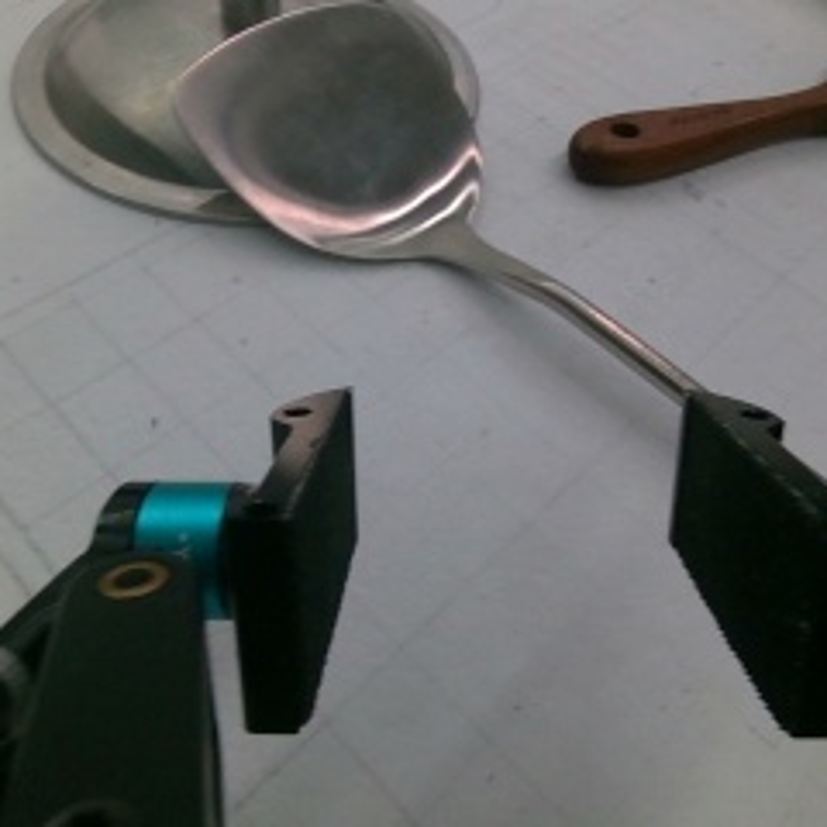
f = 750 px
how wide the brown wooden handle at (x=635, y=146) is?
The brown wooden handle at (x=635, y=146) is approximately 1.9 cm in width.

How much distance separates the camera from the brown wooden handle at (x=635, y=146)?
The distance from the camera to the brown wooden handle at (x=635, y=146) is 22.7 cm.

